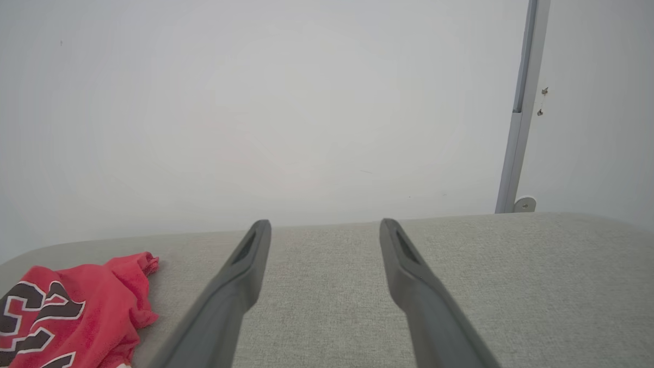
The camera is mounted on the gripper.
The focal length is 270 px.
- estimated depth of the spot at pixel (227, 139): 20.3 in.
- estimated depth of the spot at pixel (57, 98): 19.6 in.
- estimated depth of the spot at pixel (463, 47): 16.6 in.
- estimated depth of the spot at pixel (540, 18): 17.3 in.
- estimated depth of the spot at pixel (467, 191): 20.8 in.
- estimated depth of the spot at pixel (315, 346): 9.1 in.
